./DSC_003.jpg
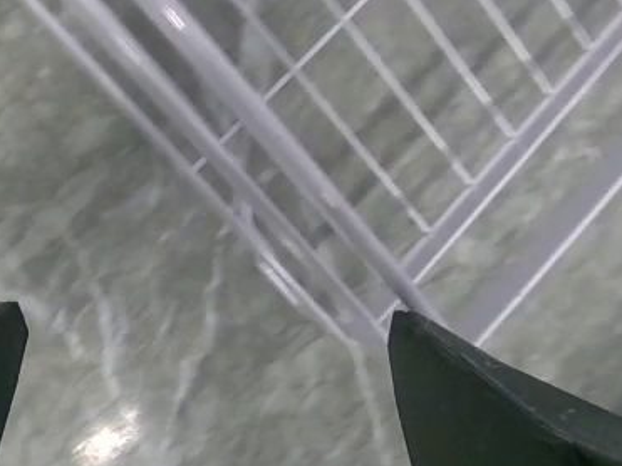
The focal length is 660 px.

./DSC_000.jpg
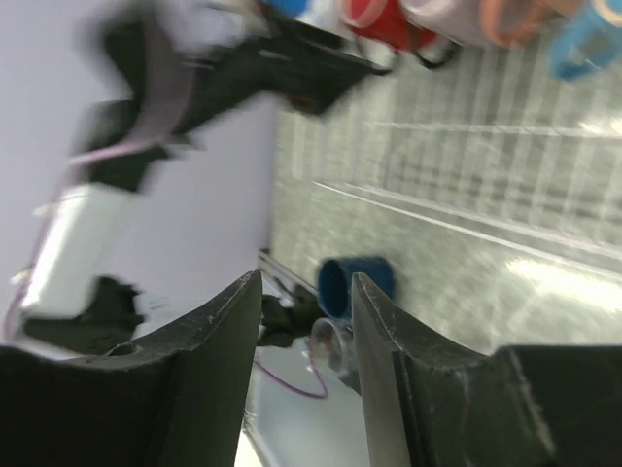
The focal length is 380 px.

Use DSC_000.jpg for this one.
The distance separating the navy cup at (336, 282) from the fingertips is 441 mm.
